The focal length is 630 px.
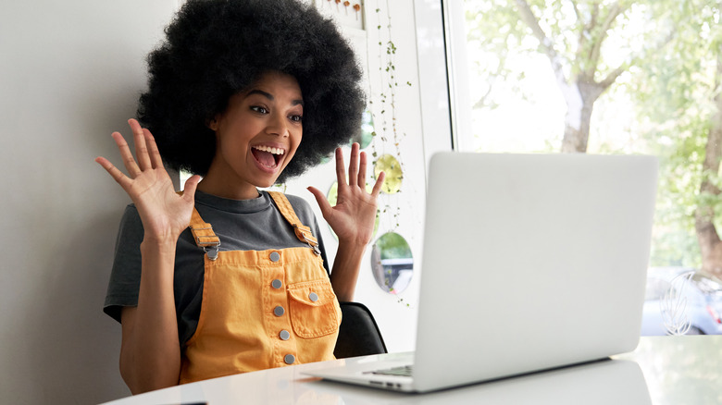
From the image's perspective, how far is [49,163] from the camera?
130 centimetres

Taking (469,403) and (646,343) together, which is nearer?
(469,403)

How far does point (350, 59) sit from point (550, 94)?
64.5 inches

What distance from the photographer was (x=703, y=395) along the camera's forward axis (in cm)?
75

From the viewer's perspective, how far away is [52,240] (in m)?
1.29

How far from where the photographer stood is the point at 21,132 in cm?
125

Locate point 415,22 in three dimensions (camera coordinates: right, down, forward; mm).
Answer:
(241, -802, 2812)

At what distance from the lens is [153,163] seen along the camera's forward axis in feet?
4.34

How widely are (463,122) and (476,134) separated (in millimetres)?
110

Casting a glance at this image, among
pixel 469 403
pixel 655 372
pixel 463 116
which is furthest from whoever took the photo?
pixel 463 116

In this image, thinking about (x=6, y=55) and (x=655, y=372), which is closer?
(x=655, y=372)

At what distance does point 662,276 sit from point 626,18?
4.01 ft

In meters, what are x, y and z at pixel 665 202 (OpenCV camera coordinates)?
(1.42, 0.00, 2.95)

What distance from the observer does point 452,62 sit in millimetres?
3111

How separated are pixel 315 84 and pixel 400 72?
3.55 ft

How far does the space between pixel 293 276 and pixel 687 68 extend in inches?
91.7

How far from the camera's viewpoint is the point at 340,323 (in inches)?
59.0

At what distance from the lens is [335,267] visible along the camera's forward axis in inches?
68.4

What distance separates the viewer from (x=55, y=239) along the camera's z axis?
1.29 m

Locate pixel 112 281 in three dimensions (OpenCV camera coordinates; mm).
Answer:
(-518, 165, 1316)

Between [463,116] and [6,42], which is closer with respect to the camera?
[6,42]

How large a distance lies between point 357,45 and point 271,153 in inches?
43.9

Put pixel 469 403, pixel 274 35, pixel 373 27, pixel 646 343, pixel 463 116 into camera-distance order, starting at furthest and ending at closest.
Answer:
pixel 463 116
pixel 373 27
pixel 274 35
pixel 646 343
pixel 469 403
